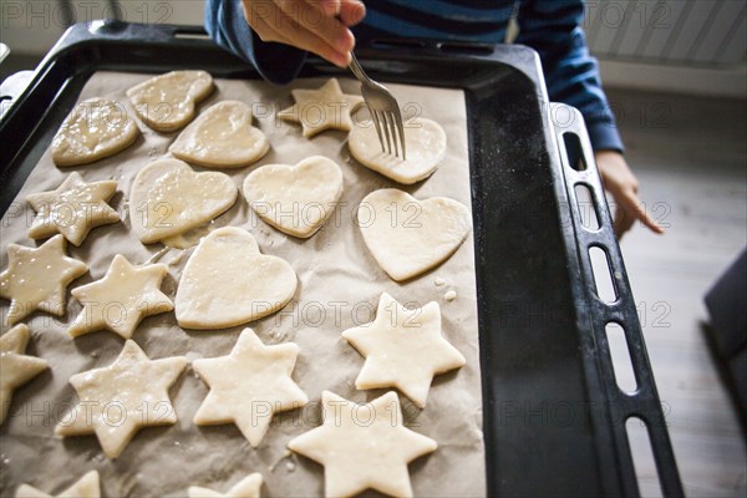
The heart-shaped cookie dough seen at [232, 283] — how wide is it in reality (mm)? Use a full sentence.
Measured across, the heart-shaped cookie dough seen at [232, 283] comes to 70 millimetres.

how far is the heart-shaped cookie dough seen at [232, 283] from the rolled dough piece seen at [122, 399] in real life
[mm] Use a full sentence.
The real-world distance between the rolled dough piece seen at [122, 399] and the heart-shaped cookie dough seen at [232, 283] is approximately 90 millimetres.

Okay, and how long is the rolled dough piece seen at [122, 399] (mm)? Use a full sentence.
Measured along its longest side, the rolled dough piece seen at [122, 399] is about 78 millimetres.

